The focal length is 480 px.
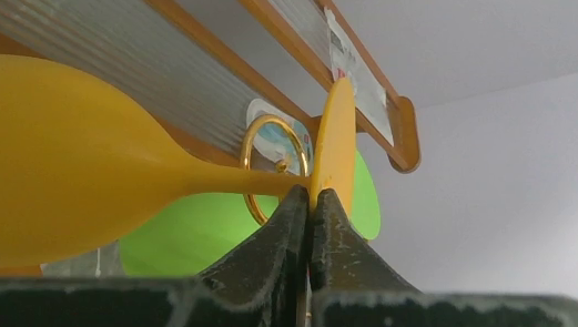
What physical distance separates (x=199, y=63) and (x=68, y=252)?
1.157 feet

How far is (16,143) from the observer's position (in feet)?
0.480

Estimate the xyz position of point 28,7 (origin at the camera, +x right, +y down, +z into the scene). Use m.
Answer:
(-0.256, -0.155, 0.486)

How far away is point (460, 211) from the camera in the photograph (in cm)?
97.3

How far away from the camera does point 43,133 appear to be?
14.8 centimetres

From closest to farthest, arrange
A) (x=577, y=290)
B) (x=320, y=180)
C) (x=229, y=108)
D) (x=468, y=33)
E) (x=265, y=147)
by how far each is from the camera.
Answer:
(x=320, y=180), (x=229, y=108), (x=265, y=147), (x=468, y=33), (x=577, y=290)

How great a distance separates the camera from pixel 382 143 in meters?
0.525

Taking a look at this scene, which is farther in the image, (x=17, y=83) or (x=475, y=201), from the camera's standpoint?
(x=475, y=201)

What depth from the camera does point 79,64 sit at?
0.541m

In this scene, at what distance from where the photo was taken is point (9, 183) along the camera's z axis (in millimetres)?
146

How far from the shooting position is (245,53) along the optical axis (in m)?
0.632

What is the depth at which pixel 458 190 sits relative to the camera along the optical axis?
0.982m

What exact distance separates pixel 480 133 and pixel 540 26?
0.303 meters

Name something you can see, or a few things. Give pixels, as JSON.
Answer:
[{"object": "orange wine glass", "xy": [10, 156]}]

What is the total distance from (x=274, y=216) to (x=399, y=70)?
802 mm

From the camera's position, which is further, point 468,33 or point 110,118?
point 468,33

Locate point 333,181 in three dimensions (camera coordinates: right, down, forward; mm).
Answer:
(14, 5, 150)

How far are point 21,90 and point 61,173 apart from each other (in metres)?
0.029
